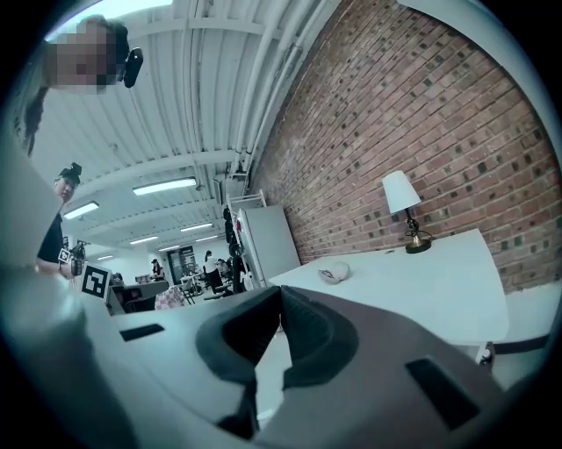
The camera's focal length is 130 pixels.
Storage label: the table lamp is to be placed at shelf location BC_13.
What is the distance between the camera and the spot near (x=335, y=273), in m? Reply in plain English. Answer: Approximately 0.55 m.
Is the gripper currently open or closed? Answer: The gripper appears to be closed, with its fingertips meeting.
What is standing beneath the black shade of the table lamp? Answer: The lampshade is white, not black.
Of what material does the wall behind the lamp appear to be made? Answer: The wall appears to be made of brick.
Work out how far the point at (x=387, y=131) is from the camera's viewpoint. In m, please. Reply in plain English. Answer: That's 0.52 m.
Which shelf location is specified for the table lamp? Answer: Shelf location BC_13.
